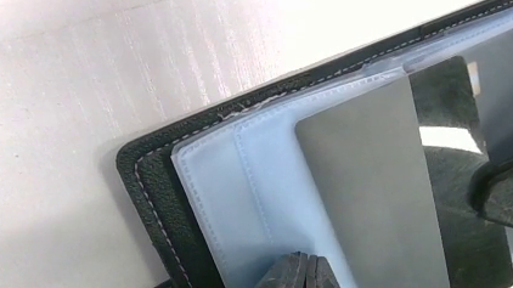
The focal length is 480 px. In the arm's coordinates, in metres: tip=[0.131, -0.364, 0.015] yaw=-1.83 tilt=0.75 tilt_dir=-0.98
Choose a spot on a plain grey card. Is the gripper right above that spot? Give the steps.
Plain grey card: at (361, 148)
Where the gripper would land: (295, 252)
Gap right in the image ≈ 0.017 m
Gap up in the image ≈ 0.034 m
Image right, in the arm's axes = (cos(yaw), sin(yaw)) = (cos(-1.83), sin(-1.83)) = (-0.256, -0.967)
Image up, in the arm's axes = (-sin(yaw), cos(yaw)) = (0.967, -0.256)
Move = gap right · image right + gap up · image up = 0.017 · (-0.256, -0.967) + 0.034 · (0.967, -0.256) = (0.029, -0.025) m
Target = tip + move = (0.131, -0.364) + (0.029, -0.025) = (0.160, -0.389) m
Length of the move = √(0.029² + (-0.025)²) = 0.038 m
Lined up (within 0.02 m)? 0.038 ≥ 0.02, so no
